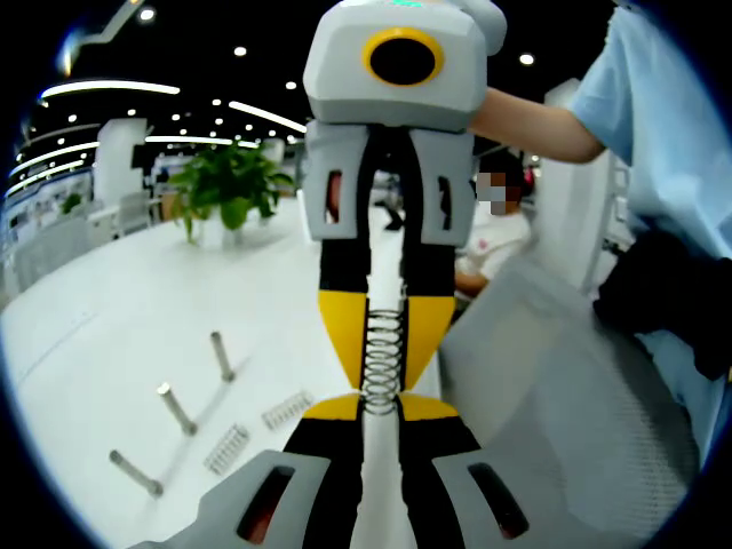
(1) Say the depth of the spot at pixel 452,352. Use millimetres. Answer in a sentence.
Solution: It's 289 mm away.
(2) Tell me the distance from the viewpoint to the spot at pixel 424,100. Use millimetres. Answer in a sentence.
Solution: It's 79 mm away.
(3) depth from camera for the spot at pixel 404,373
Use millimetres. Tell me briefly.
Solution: 104 mm from the camera.
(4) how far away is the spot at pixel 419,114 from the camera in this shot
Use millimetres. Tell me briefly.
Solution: Roughly 89 mm from the viewpoint.
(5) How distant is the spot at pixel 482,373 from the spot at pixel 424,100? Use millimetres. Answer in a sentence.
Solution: My estimate is 244 mm.
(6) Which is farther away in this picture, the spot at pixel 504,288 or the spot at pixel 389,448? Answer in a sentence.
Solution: That would be the spot at pixel 504,288.
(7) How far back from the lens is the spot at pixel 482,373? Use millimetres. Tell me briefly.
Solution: Close to 224 mm.
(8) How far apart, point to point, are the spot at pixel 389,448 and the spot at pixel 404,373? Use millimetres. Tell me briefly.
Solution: approx 122 mm
